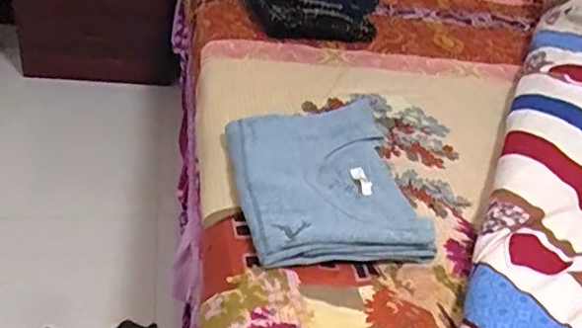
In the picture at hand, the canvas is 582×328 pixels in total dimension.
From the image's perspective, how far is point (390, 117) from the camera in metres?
1.003

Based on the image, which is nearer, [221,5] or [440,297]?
[440,297]

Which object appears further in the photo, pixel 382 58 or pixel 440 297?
pixel 382 58

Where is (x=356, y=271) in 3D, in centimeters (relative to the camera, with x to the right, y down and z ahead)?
(7.8, 12.8, 67.6)

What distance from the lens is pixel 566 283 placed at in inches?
24.22

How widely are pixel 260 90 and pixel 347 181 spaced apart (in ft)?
1.149

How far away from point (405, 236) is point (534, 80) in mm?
552

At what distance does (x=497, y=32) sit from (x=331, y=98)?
0.640 meters

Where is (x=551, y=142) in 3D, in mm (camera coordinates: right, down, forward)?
(397, -32, 861)

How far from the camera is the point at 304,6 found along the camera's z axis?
1172 mm

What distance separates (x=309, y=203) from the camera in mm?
707

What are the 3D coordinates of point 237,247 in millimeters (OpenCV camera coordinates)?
(-67, 103, 702)

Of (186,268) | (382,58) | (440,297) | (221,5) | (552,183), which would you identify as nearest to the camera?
(440,297)

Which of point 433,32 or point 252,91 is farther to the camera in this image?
point 433,32

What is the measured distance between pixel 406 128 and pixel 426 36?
45.9 centimetres

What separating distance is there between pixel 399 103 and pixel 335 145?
0.948 feet

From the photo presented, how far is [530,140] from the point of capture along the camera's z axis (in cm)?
88.9

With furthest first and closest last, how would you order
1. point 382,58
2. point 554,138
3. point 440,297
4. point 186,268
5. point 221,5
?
point 221,5 > point 382,58 > point 186,268 > point 554,138 > point 440,297

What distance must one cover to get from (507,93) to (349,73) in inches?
12.65

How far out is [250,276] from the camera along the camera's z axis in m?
0.639

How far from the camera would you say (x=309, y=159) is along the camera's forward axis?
2.633 feet

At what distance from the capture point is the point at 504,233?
0.698m

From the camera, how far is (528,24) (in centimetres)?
151.9
